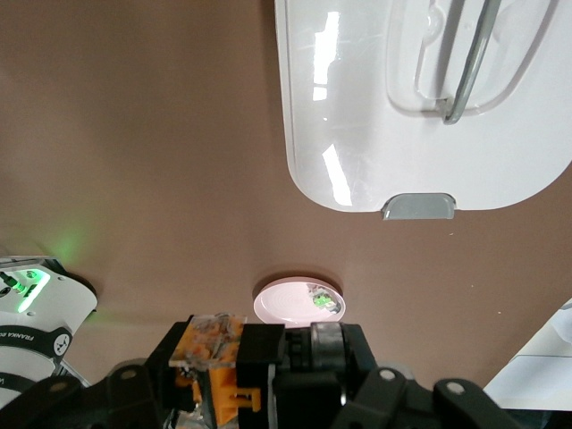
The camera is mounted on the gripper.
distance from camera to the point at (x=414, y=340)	31.9 inches
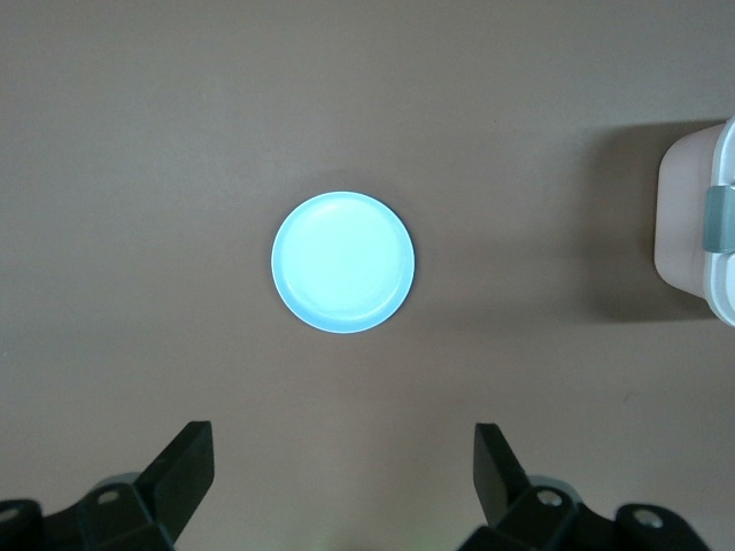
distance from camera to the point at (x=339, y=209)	22.8 inches
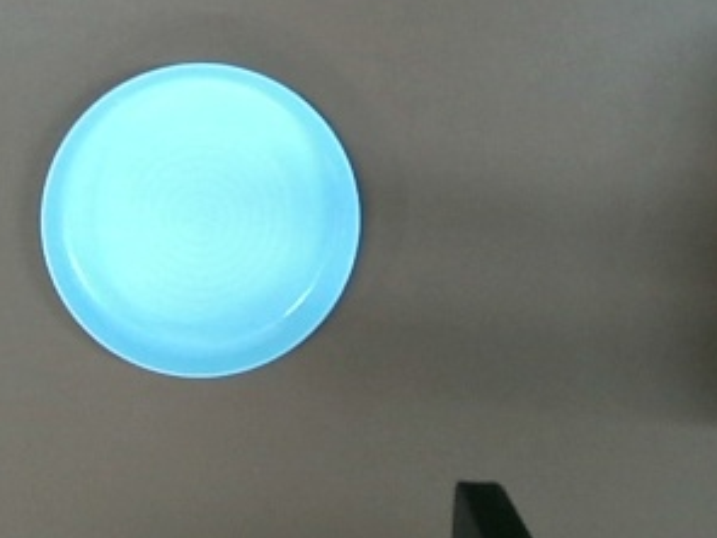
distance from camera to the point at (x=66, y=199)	21.0 inches
